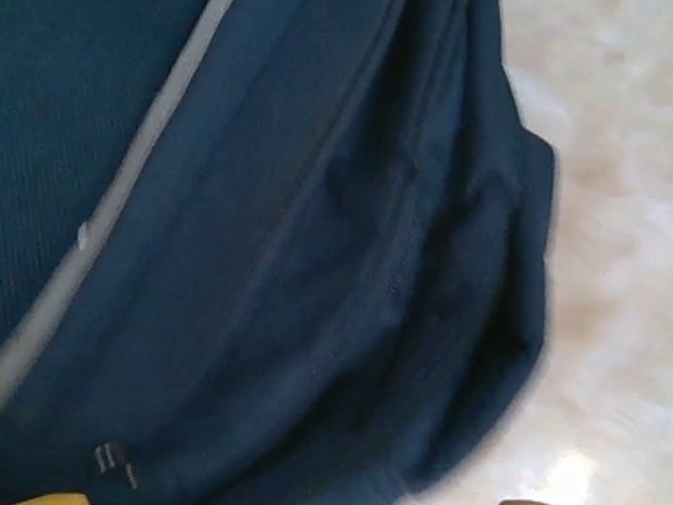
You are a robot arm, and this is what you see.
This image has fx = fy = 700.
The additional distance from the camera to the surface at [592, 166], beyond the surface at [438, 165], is 96 mm.
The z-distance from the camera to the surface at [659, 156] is 343 mm.
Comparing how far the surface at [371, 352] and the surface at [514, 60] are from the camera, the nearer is the surface at [371, 352].
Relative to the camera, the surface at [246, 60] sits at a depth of 228 mm.
